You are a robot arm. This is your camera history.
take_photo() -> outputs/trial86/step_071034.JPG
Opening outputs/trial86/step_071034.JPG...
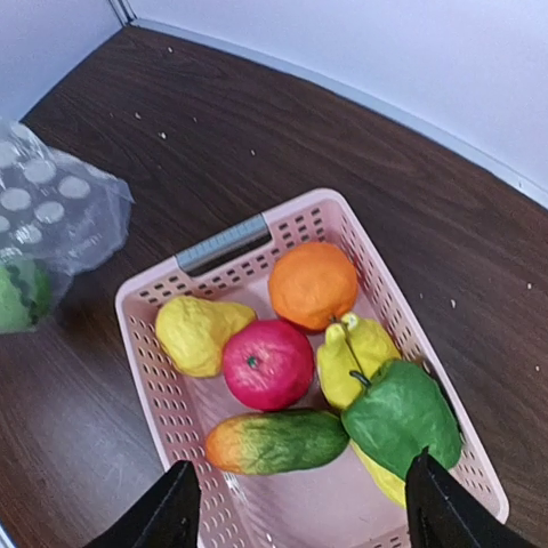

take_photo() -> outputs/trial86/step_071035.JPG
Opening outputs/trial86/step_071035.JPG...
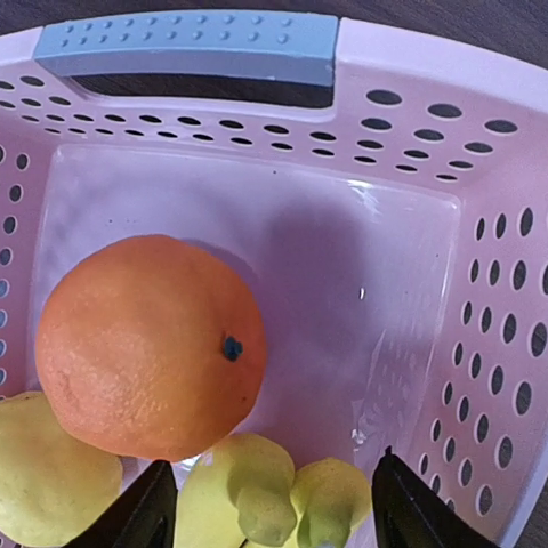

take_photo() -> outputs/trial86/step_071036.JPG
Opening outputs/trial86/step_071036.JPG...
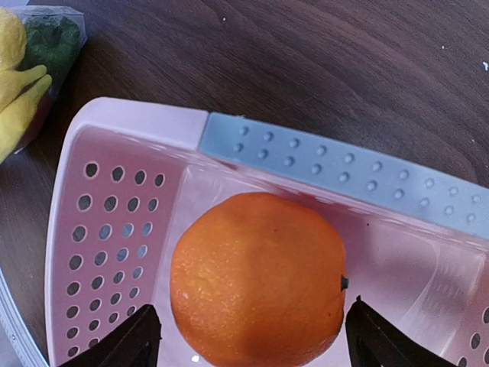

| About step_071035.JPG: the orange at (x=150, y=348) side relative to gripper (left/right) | left |
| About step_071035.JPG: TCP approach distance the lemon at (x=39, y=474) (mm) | 11 |
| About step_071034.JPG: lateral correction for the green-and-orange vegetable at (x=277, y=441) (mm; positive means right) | -16 |
